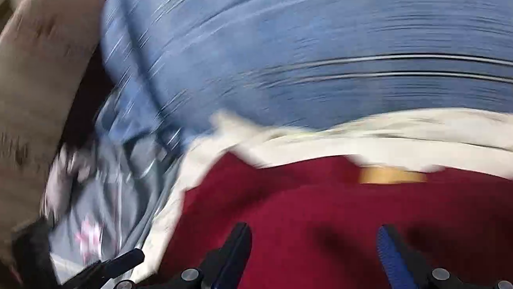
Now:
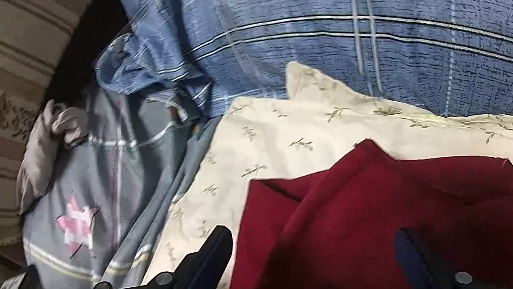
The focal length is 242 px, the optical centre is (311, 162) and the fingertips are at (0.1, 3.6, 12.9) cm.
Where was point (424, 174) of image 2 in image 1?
[278, 175]
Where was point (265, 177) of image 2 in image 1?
[189, 188]
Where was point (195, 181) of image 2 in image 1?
[169, 199]
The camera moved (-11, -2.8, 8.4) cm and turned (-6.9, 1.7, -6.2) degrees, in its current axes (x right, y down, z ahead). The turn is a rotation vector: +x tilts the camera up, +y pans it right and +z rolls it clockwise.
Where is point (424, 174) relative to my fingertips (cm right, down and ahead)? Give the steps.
Same point in image 1: (278, 175)
Lens distortion: small
Corrected for the turn = (278, 175) rotated by (6.9, -1.7, 6.2) degrees = (271, 142)
Disparity in x = 271 - 424 = -153 px
Pixels from centre = 271 - 311 = -40 px
Depth = (focal length * move right - pixels from centre * move ahead) / disparity = (242 * (-11) - (-40) * 8.4) / (-153) = (-2662 - (-336)) / (-153) = -2326 / (-153) = 15.2 cm
Right of the camera: about 7.7 cm
Down from the camera: about 0.8 cm
Offset = (right, down, depth) - fingertips = (7.7, 0.8, 15.2) - (0.1, 3.6, 12.9) = (7.6, -2.8, 2.3) cm
Between the fingers? no
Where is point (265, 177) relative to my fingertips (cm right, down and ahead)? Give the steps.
Same point in image 1: (189, 188)
Lens distortion: too large to triangulate
Depth by eye: about 21.5 cm
Right of the camera = (x - centre x) * depth / focal length = (265 - 311) * 21.5 / 242 = -4.1 cm
Down from the camera = (y - centre y) * depth / focal length = (177 - 162) * 21.5 / 242 = 1.3 cm
Offset = (right, down, depth) - fingertips = (-4.1, 1.3, 21.5) - (0.1, 3.6, 12.9) = (-4.2, -2.3, 8.6) cm
Between the fingers? no
